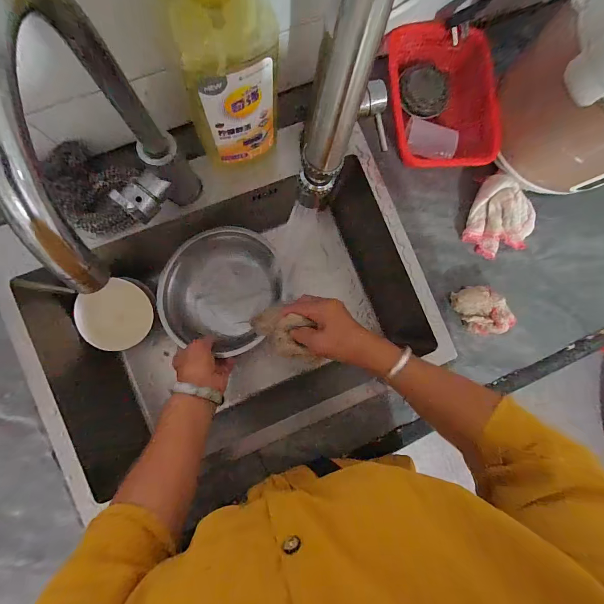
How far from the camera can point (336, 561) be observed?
215 mm

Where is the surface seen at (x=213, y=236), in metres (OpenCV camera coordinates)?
(-0.149, -0.110, 0.529)

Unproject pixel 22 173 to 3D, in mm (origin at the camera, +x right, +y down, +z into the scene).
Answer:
(-125, -58, 140)

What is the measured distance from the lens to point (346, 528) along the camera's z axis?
23.5 cm

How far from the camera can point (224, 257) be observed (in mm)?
543

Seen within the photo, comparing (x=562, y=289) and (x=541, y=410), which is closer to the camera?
(x=562, y=289)

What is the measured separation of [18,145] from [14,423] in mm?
449

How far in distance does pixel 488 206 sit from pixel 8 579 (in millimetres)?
838

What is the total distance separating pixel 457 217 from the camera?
503 mm

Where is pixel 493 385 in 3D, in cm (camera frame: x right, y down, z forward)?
(30.1, 13.2, 49.1)

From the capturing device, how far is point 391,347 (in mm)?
379

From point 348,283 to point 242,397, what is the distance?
326 millimetres

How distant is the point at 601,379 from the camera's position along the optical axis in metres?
1.318

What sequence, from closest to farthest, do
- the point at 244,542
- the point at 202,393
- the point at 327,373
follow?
the point at 244,542
the point at 202,393
the point at 327,373

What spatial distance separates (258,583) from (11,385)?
0.429 metres

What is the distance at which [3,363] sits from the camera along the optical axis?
0.427 m

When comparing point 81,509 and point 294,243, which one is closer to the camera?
point 81,509

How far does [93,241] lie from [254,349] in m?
0.344

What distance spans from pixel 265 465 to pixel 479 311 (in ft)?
1.263

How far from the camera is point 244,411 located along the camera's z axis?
25.63 inches

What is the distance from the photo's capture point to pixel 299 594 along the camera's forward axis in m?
0.199

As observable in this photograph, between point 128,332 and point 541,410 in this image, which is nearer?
point 128,332

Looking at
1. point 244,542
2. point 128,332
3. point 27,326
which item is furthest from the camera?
point 128,332
